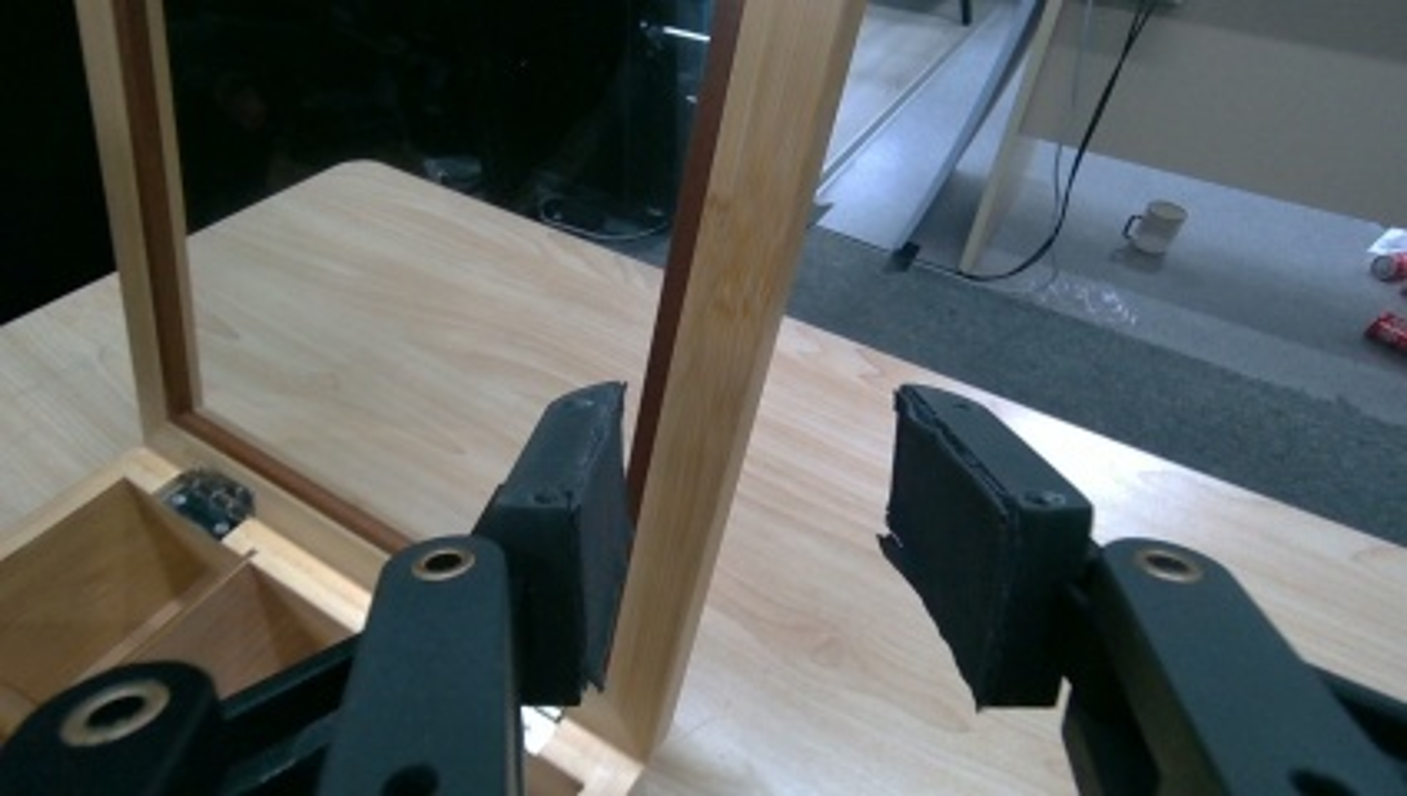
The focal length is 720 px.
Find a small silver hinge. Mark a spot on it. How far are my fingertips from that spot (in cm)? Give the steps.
Where the fingertips would meet: at (758, 439), depth ≈ 11.2 cm
Small silver hinge: at (204, 495), depth ≈ 25.7 cm
Ahead = object depth − fingertip depth = 25.7 − 11.2 = 14.5 cm
Right of the fingertips ≈ -18.7 cm
Down from the fingertips ≈ 2.9 cm
Distance = √(ahead² + right² + down²) = √(14.5² + (-18.7)² + 2.9²) = 23.8 cm
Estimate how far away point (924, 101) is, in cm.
228.5
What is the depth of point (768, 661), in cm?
29.4
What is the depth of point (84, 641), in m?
0.270
